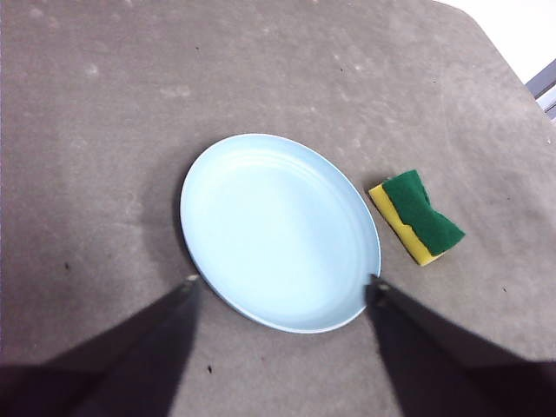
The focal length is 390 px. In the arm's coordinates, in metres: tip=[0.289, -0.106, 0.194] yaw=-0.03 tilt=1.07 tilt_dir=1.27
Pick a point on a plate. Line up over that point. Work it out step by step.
Plate: at (279, 231)
Going straight down, the gripper lands at: (167, 401)
Offset right in the picture ≈ 0.077 m
Offset up in the picture ≈ 0.152 m
Picture right, in the arm's axes = (cos(yaw), sin(yaw)) = (cos(-0.03), sin(-0.03)) = (1.000, -0.030)
Picture up, in the arm's axes = (-sin(yaw), cos(yaw)) = (0.030, 1.000)
Move = offset right × picture right + offset up × picture up = 0.077 × (1.000, -0.030) + 0.152 × (0.030, 1.000) = (0.082, 0.150) m
New position = tip + move = (0.289, -0.106) + (0.082, 0.150) = (0.371, 0.044) m
Distance to move = √(0.082² + 0.150²) = 0.171 m
Lined up before moving (within 0.02 m)? 0.171 ≥ 0.02, so no
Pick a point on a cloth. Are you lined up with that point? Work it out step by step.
Cloth: at (418, 216)
Going straight down, the gripper lands at: (167, 401)
Offset right in the picture ≈ 0.238 m
Offset up in the picture ≈ 0.203 m
Picture right, in the arm's axes = (cos(yaw), sin(yaw)) = (cos(-0.03), sin(-0.03)) = (1.000, -0.030)
Picture up, in the arm's axes = (-sin(yaw), cos(yaw)) = (0.030, 1.000)
Move = offset right × picture right + offset up × picture up = 0.238 × (1.000, -0.030) + 0.203 × (0.030, 1.000) = (0.244, 0.196) m
New position = tip + move = (0.289, -0.106) + (0.244, 0.196) = (0.533, 0.090) m
Distance to move = √(0.244² + 0.196²) = 0.313 m
Lined up (within 0.02 m)? 0.313 ≥ 0.02, so no
